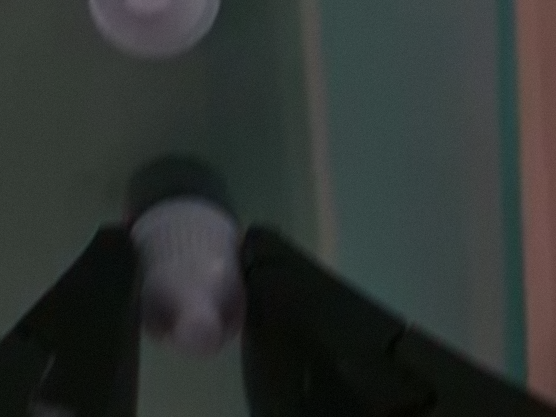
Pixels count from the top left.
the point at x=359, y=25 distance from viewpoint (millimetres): 135
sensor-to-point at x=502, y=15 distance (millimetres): 137
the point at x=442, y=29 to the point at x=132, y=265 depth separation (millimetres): 45
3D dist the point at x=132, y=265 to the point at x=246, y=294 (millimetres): 16
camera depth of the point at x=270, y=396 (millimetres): 92
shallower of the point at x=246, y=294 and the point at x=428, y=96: point at x=246, y=294
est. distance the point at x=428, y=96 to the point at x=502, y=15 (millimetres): 18
